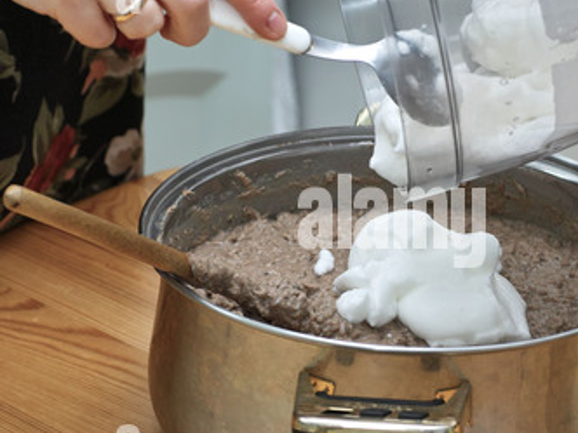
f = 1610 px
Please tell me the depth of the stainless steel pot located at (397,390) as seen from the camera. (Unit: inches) Approx. 27.0 inches.
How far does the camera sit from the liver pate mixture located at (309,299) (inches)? Approx. 31.4 inches.
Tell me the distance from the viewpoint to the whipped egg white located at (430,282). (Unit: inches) Approx. 30.6 inches.
